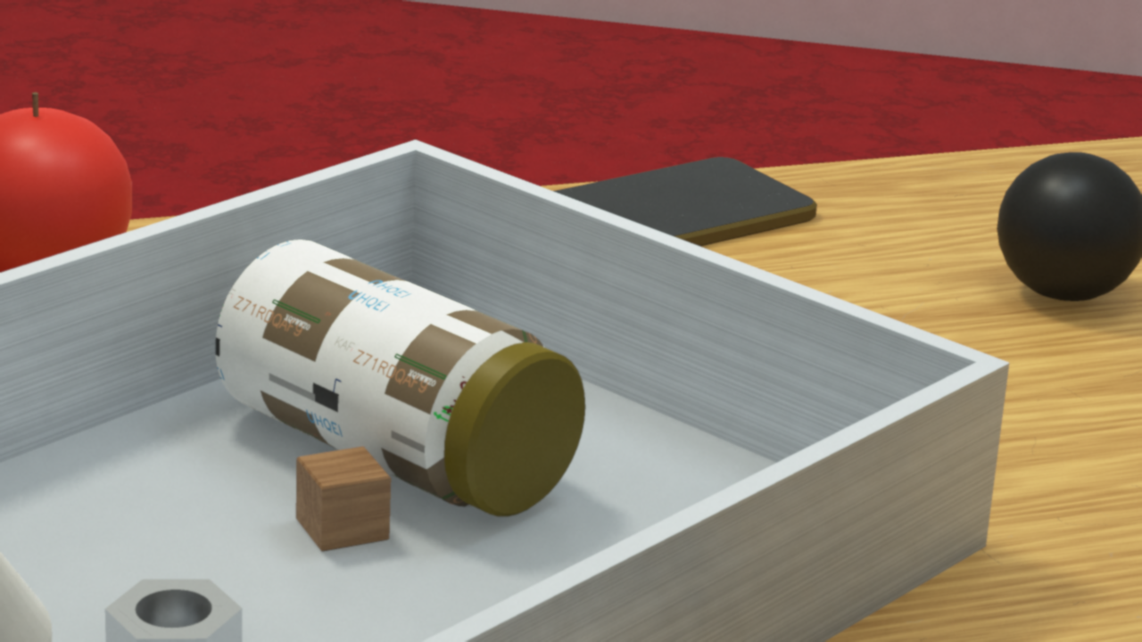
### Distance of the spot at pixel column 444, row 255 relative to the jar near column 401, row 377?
17.4cm

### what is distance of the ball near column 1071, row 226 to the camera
117.6cm

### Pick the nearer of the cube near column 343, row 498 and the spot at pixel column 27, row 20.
The cube near column 343, row 498

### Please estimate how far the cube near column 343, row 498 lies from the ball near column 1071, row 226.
38.3cm

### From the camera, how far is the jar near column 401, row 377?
97.7cm

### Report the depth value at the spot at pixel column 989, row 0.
453.0cm

